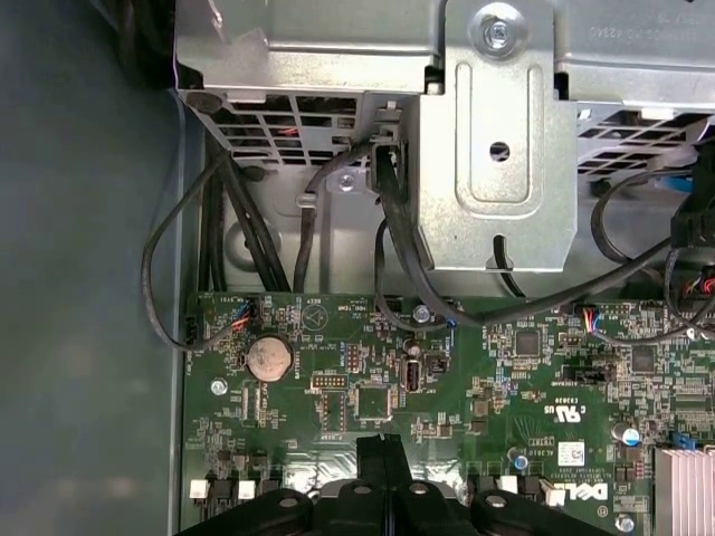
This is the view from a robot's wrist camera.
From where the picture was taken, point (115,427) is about 14.8 cm away.
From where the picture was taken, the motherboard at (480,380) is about 21.1 cm away.
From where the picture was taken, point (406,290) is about 22.0 cm away.
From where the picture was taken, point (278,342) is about 20.2 cm away.
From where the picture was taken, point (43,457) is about 11.0 cm away.
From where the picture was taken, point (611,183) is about 23.4 cm away.
